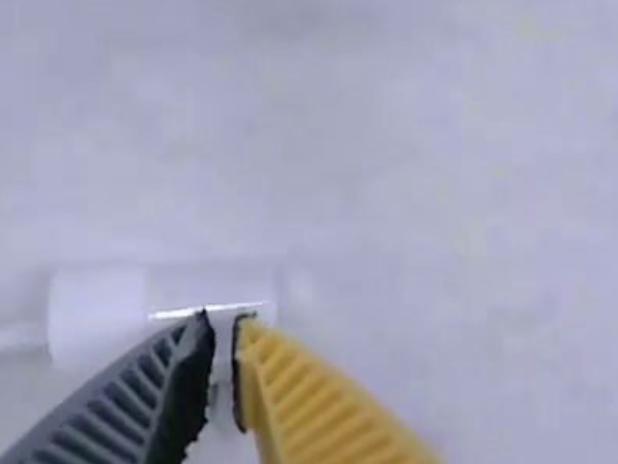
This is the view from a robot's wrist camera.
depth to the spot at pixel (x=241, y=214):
0.138m
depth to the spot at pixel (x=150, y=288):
0.143m
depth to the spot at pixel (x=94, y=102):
0.135m
